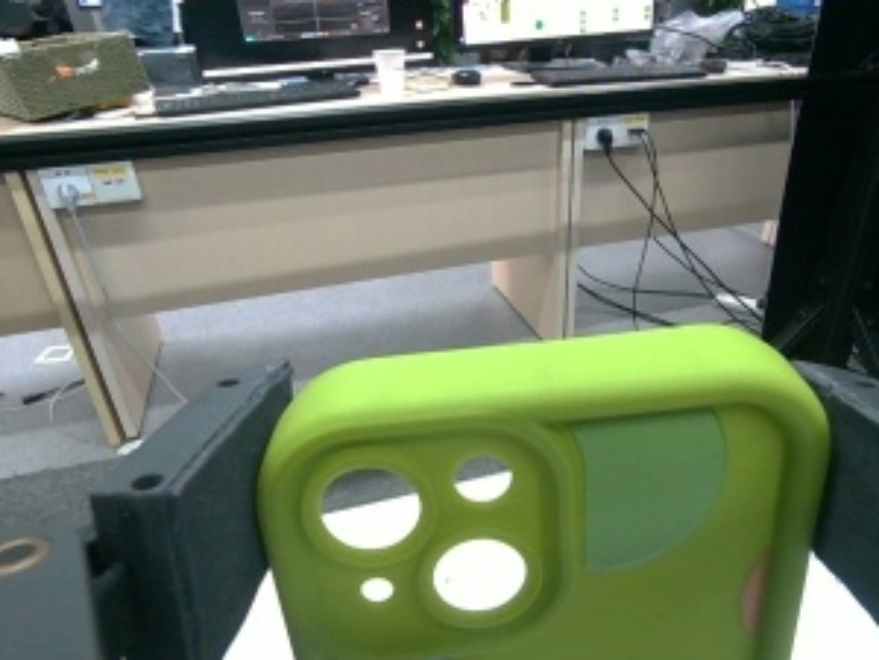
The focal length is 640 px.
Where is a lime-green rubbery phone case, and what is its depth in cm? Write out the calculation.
Position in the image: (599, 585)
Opposite edges: (262, 514), (816, 514)
Size in pixels = 816 - 262 = 554 px
Actual size: about 7.5 cm
Depth = focal length * actual size / size in pixels = 640 * 7.5 / 554 = 8.7 cm
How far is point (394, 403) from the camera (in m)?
0.080
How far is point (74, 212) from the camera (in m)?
1.333
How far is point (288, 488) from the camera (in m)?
0.082
